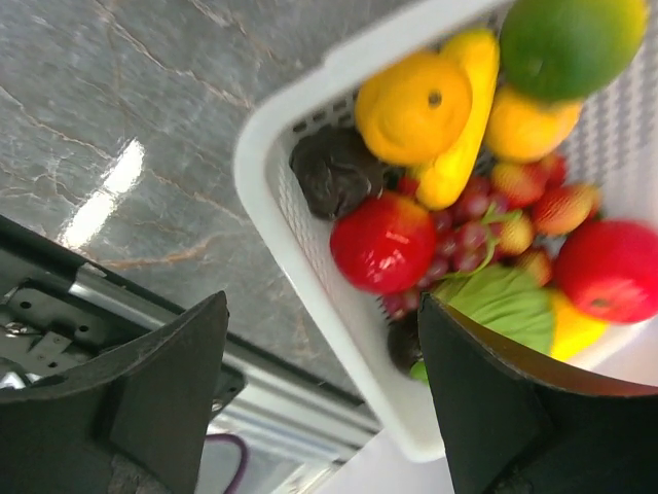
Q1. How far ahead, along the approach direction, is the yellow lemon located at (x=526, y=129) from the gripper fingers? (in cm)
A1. 15.4

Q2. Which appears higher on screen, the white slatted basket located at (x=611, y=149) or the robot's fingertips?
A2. The white slatted basket located at (x=611, y=149)

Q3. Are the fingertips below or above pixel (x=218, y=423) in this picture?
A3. Above

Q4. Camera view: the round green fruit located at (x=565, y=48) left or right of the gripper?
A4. right

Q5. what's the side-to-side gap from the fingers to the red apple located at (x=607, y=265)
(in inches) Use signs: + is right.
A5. +8.0

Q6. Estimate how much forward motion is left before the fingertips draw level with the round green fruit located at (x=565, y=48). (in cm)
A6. 14.3

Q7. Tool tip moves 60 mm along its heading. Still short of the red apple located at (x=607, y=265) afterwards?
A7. Yes

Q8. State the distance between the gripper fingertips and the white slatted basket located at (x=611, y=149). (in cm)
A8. 27.3

